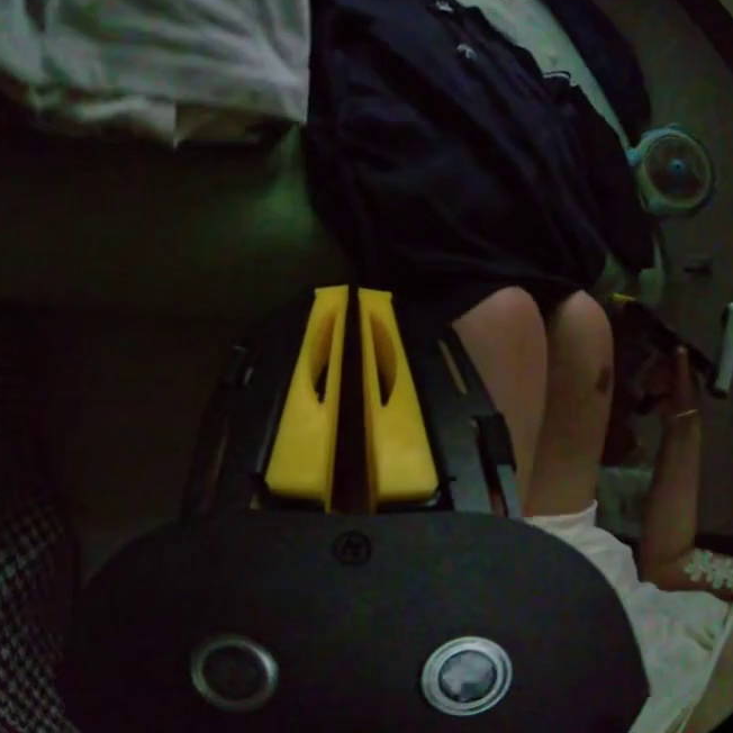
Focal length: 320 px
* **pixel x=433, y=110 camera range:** 35.4 cm.
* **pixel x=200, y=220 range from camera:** 27.6 cm.
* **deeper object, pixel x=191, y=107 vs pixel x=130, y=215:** Pixel x=130, y=215.
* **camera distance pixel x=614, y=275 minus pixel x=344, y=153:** 37.6 cm.
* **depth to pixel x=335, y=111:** 30.2 cm.
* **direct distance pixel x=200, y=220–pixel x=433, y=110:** 36.1 cm.
